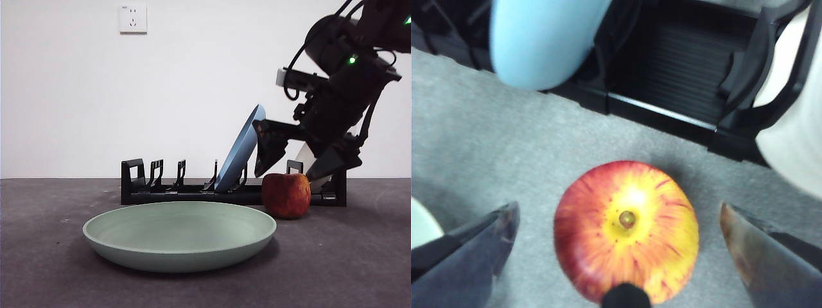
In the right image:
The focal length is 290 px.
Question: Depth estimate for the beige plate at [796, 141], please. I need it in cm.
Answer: 15.0

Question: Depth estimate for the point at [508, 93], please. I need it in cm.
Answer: 23.8

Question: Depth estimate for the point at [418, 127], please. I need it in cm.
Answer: 23.3

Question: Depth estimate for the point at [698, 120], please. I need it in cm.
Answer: 18.7

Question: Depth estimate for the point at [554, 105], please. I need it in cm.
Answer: 22.9

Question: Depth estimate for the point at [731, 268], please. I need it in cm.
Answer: 11.3

